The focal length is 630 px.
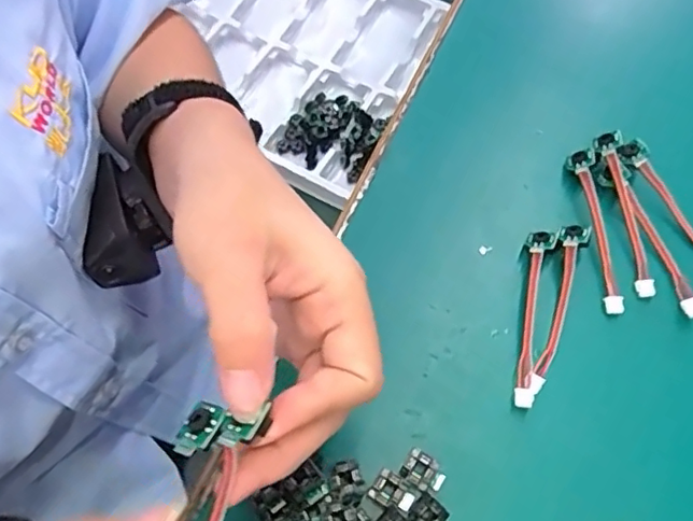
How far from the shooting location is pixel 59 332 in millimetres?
279

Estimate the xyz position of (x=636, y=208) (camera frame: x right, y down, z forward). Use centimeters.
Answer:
(14.7, -2.6, 32.0)

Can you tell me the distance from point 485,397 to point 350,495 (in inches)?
3.08

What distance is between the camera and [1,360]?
261 mm

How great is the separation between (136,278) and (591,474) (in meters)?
0.23

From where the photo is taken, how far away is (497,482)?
0.28 metres

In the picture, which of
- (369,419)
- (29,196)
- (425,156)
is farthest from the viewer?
(425,156)

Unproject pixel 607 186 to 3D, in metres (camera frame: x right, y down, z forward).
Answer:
(0.136, -0.038, 0.328)

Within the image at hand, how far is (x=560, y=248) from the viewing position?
0.30 m

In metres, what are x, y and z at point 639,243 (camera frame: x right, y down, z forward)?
(0.146, -0.008, 0.313)

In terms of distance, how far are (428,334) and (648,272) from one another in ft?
0.37

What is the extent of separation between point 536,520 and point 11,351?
233mm

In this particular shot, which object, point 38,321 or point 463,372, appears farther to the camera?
point 463,372

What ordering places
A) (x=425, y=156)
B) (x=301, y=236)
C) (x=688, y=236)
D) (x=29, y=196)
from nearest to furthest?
(x=301, y=236) < (x=29, y=196) < (x=688, y=236) < (x=425, y=156)

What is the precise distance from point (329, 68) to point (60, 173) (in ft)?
1.63

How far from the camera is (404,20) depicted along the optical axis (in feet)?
2.47

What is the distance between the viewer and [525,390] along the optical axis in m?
0.28

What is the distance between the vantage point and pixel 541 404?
0.951ft

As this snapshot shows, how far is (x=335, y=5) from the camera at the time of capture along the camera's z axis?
763 mm

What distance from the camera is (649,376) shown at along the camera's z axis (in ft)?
0.96

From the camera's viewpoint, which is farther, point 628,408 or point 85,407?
point 85,407

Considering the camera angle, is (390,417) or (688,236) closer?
(390,417)

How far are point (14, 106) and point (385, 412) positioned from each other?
20.1 centimetres
